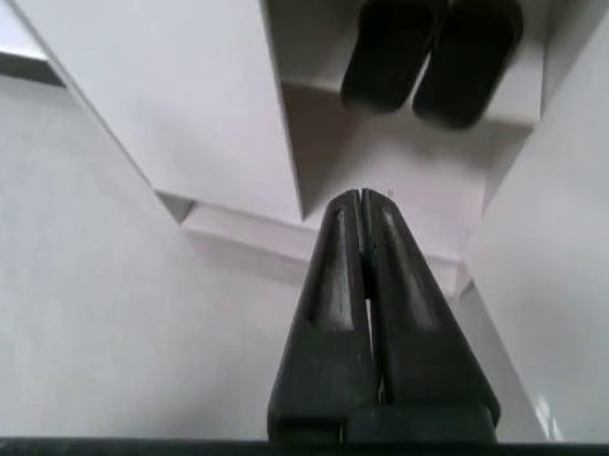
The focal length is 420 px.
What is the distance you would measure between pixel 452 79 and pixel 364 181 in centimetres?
27.5

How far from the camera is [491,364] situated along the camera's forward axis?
0.647 metres

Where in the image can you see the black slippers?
(435,52)

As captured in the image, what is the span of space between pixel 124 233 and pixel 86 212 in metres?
0.115

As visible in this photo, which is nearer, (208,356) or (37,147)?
(208,356)

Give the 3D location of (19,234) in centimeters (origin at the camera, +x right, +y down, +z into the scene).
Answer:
(-59.6, 1.5, 89.4)

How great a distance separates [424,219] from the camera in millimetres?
664

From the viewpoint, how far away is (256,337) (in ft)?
2.350

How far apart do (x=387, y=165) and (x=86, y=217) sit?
0.640 metres

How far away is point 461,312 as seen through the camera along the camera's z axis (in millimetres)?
685

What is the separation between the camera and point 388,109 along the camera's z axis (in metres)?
0.455

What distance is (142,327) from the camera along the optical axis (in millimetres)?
753

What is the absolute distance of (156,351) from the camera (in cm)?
72.9

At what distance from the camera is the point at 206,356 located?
0.713m

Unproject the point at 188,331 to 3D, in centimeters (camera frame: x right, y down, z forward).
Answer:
(-20.5, 18.2, 73.9)

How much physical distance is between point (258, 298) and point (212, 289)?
0.289 ft
